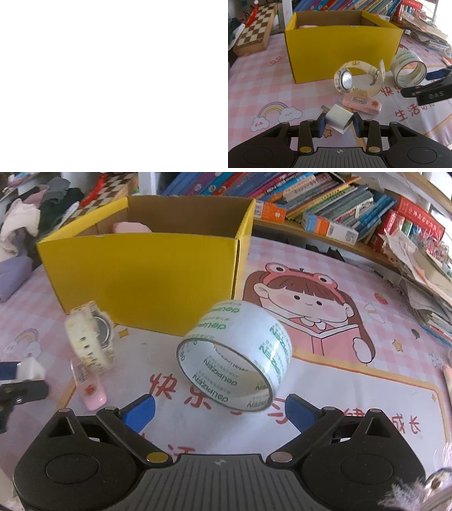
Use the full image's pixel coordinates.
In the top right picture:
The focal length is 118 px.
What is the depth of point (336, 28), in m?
0.17
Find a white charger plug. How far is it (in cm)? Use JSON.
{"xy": [339, 119], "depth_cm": 13.0}
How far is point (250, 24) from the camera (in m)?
0.32
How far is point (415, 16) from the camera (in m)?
0.56
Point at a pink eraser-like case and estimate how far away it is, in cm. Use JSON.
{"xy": [361, 103], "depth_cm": 19.1}
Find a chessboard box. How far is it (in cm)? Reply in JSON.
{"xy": [256, 30], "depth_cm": 31.7}
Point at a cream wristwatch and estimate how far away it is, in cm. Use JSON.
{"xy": [356, 79], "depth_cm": 25.9}
